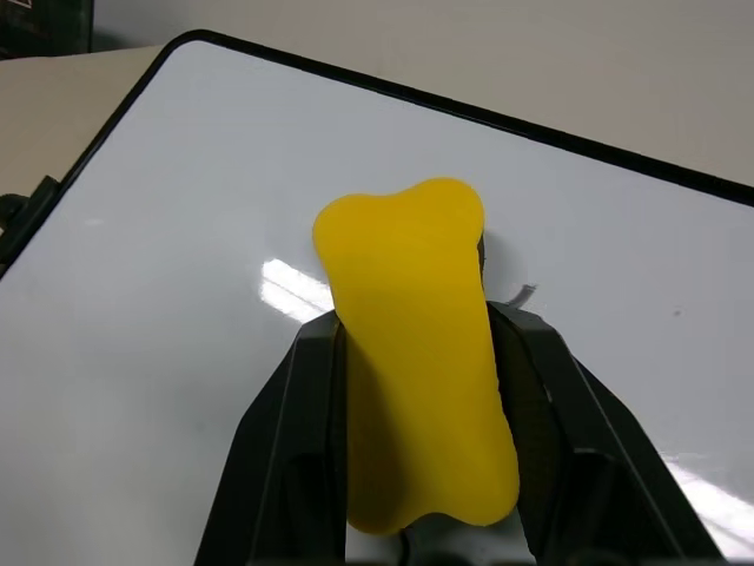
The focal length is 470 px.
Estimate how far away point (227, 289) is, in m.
0.123
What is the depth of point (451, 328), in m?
0.086
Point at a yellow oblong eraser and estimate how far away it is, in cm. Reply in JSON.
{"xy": [430, 441], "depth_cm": 8.3}
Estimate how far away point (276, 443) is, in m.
0.062
